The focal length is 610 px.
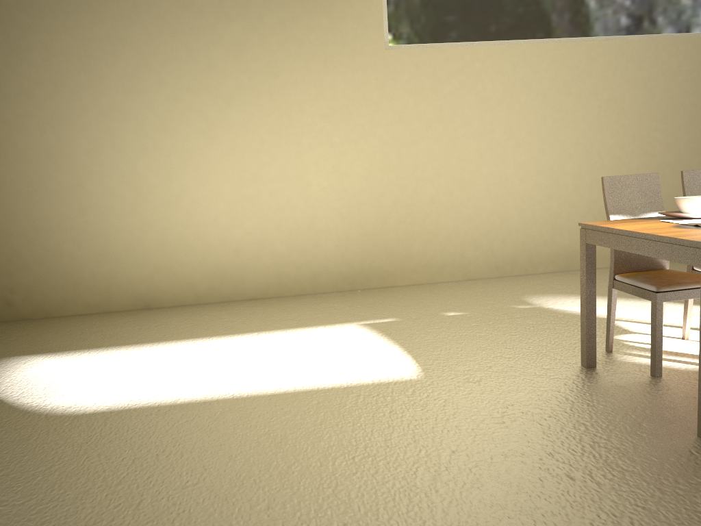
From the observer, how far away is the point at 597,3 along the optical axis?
230 inches

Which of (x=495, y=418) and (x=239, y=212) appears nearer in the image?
(x=495, y=418)

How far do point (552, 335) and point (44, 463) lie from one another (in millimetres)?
2966

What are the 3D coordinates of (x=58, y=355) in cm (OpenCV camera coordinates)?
(-204, 65, 424)

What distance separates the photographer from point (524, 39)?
19.1ft

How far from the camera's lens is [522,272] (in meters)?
6.02

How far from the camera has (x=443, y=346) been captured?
386 centimetres

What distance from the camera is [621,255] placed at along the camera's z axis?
134 inches

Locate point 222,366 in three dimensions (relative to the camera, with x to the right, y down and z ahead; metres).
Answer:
(-0.79, 0.64, 3.76)

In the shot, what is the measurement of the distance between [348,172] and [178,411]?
3153mm

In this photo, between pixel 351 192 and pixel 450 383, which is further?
pixel 351 192

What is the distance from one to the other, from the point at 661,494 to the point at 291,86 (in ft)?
14.6

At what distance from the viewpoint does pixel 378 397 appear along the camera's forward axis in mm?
3078

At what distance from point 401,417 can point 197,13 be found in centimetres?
411

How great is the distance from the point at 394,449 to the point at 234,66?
158 inches

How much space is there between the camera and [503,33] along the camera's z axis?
578 centimetres

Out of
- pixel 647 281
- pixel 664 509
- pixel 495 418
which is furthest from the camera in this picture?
pixel 647 281

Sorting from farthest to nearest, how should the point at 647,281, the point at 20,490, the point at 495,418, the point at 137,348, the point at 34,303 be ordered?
the point at 34,303 > the point at 137,348 > the point at 647,281 > the point at 495,418 > the point at 20,490

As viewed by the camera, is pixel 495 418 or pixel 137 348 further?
pixel 137 348

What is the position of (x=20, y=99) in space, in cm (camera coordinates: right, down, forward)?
(-282, -140, 520)

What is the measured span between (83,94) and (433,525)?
4781 millimetres

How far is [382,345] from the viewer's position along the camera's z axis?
3.97 meters

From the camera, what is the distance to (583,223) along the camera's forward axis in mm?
3193
